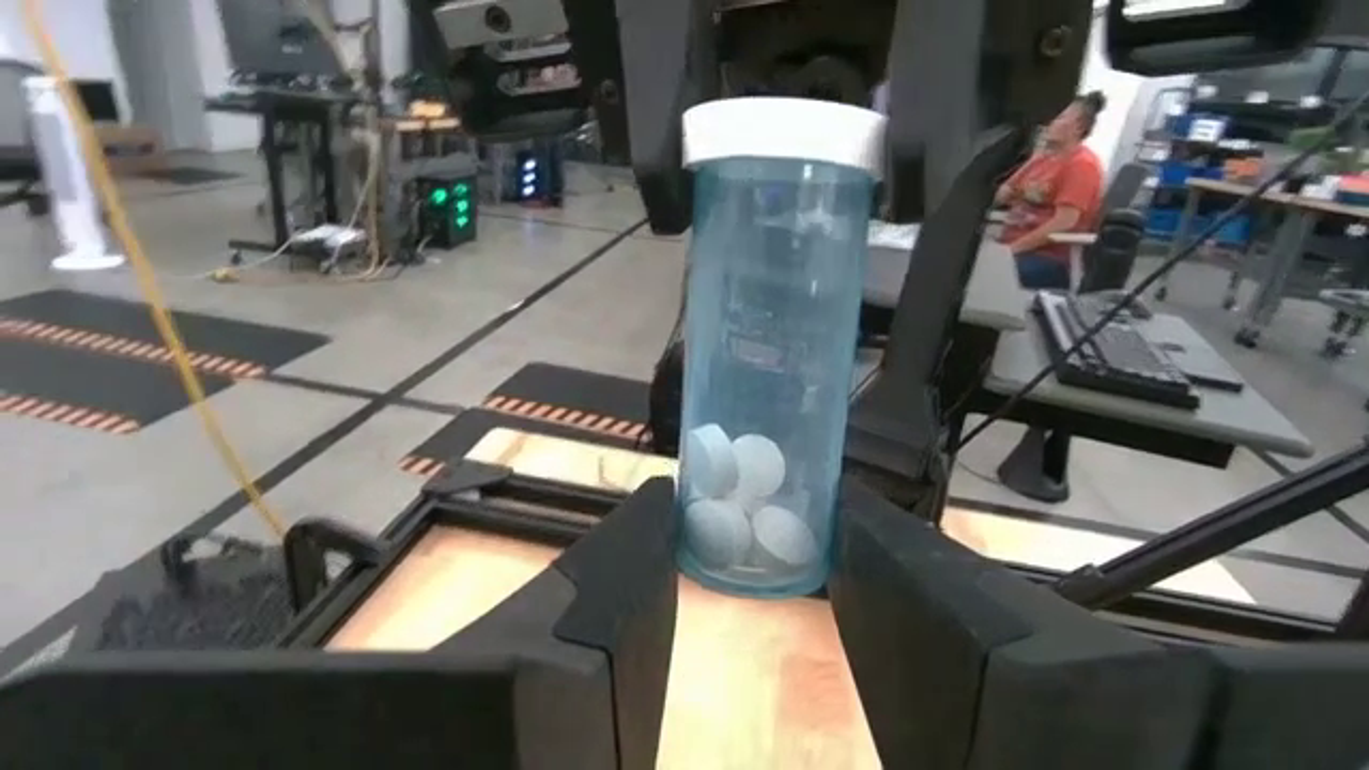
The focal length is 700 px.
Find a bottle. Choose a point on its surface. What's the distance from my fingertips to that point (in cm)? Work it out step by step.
Where the fingertips would meet: pixel (754, 512), depth ≈ 11.0 cm
Bottle: pixel (781, 152), depth ≈ 8.3 cm
Ahead = object depth - fingertip depth = 8.3 - 11.0 = -2.7 cm
Right of the fingertips ≈ 0.1 cm
Down from the fingertips ≈ -4.8 cm
Total distance = √(ahead² + right² + down²) = √((-2.7)² + 0.1² + (-4.8)²) = 5.5 cm
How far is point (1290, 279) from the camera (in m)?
4.540
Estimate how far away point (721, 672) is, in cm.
46.9
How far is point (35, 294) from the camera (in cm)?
312.0
